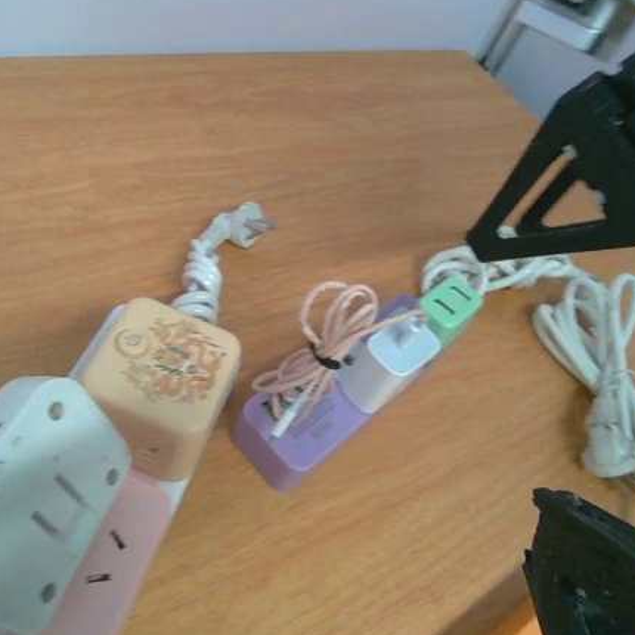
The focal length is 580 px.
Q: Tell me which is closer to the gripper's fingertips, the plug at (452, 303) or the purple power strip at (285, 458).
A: purple power strip
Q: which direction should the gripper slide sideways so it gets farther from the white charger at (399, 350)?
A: left
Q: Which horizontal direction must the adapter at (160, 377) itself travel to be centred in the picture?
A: right
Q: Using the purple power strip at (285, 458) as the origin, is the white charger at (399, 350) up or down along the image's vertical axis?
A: up
